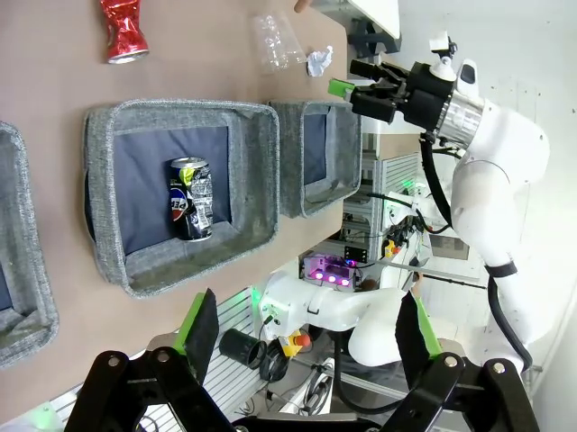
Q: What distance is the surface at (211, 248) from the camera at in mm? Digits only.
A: 517
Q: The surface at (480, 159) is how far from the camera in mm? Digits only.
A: 411
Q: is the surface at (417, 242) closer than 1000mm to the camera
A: No
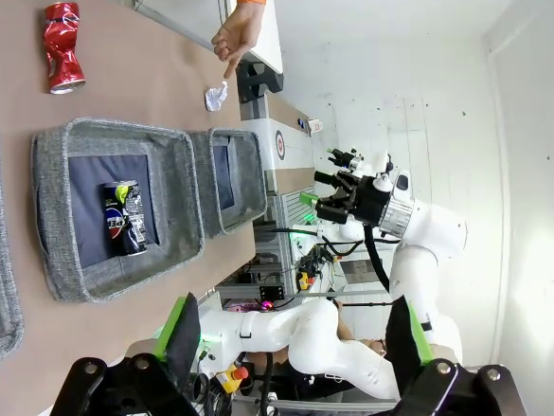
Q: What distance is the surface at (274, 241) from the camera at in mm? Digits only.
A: 1962
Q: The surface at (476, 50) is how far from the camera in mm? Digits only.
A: 2710
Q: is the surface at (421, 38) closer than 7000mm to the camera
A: Yes
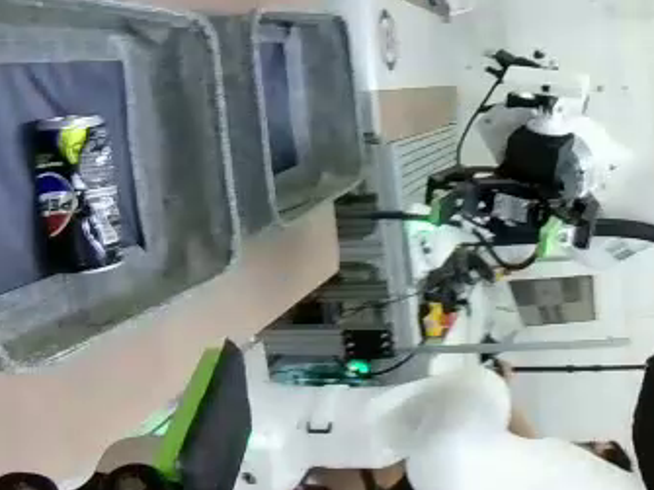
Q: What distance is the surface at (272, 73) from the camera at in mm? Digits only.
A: 855
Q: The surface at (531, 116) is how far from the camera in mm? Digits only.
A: 628
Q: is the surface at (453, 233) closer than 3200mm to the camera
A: Yes
